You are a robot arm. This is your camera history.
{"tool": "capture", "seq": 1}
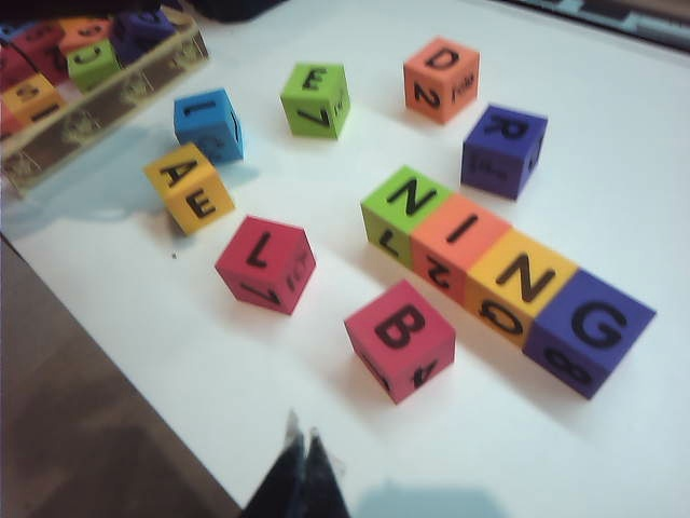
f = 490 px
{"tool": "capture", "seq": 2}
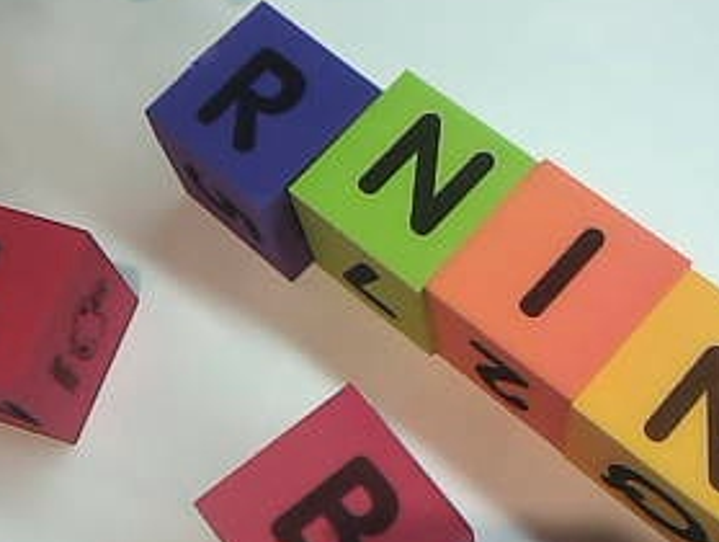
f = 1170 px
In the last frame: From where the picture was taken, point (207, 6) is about 42.0 centimeters away.
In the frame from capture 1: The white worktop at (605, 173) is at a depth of 41.6 centimeters.
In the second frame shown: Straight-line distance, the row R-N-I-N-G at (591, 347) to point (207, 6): 20.0 centimeters.
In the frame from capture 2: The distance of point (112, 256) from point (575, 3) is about 17.8 centimeters.
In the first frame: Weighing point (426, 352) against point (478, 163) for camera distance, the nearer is point (426, 352).
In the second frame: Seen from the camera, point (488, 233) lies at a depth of 31.6 centimeters.
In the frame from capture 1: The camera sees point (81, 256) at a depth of 44.9 centimeters.
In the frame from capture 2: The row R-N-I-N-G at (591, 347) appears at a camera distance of 29.9 centimeters.
